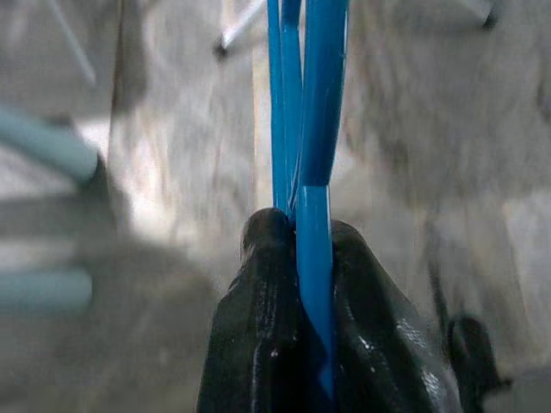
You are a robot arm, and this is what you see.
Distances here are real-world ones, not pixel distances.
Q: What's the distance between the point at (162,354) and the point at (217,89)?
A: 53.1 centimetres
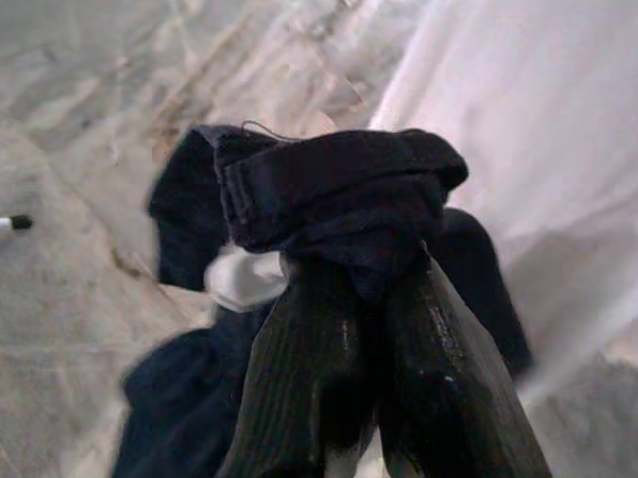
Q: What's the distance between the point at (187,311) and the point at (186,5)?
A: 82.6 centimetres
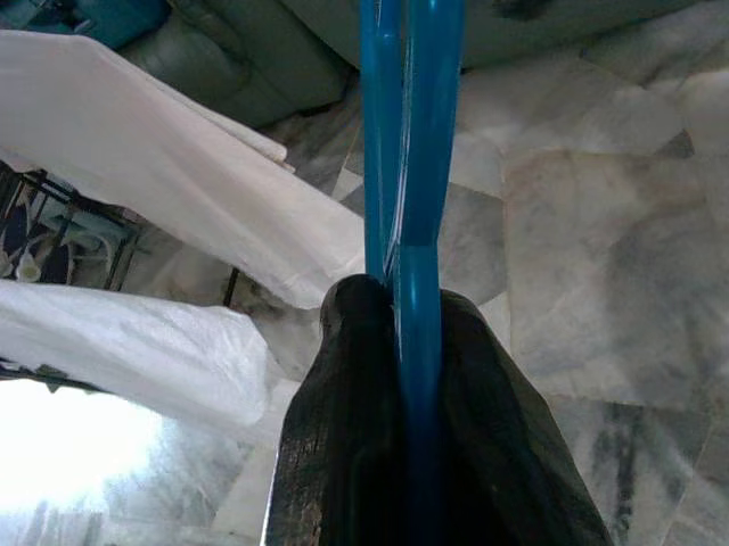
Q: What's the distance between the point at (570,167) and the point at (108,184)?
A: 81.4 centimetres
